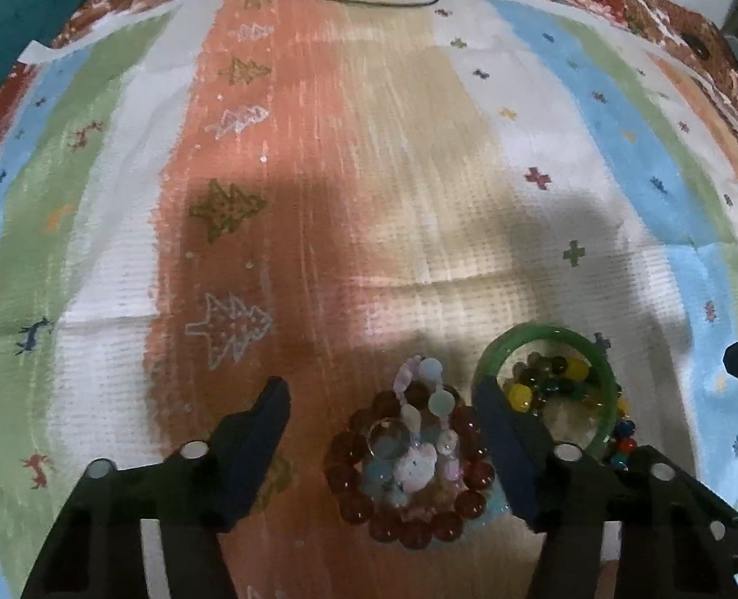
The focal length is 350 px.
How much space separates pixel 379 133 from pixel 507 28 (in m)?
0.255

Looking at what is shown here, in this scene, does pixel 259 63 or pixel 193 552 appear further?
pixel 259 63

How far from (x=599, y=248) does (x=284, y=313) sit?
186 mm

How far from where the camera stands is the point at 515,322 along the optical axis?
0.540 feet

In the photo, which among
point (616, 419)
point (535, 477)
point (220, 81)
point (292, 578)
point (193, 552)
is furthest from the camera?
point (220, 81)

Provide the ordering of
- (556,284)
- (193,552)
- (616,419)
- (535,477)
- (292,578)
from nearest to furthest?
(193,552) < (535,477) < (292,578) < (616,419) < (556,284)

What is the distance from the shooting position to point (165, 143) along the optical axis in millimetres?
184

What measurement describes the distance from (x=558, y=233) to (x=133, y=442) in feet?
0.820

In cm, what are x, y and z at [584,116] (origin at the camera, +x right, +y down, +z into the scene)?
(18.5, -15.8, 23.2)

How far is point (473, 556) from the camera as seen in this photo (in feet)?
0.407

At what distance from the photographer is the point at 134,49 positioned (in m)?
0.230

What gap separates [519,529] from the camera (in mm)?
129

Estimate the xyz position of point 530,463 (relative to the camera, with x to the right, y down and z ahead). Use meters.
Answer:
(0.037, 0.039, 0.070)

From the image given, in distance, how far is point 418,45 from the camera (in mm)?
242

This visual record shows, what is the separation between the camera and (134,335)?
142 millimetres

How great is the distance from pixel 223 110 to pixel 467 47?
21.8 cm

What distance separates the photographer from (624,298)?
0.172 meters

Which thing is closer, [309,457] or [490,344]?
[309,457]

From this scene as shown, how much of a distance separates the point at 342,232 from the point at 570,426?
15.3 centimetres

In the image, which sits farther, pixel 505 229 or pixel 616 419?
pixel 505 229

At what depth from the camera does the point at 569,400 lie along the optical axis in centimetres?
15.3

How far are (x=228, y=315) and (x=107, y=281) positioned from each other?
76 millimetres

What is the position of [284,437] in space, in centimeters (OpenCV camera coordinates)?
(-3.6, 5.8, 13.7)
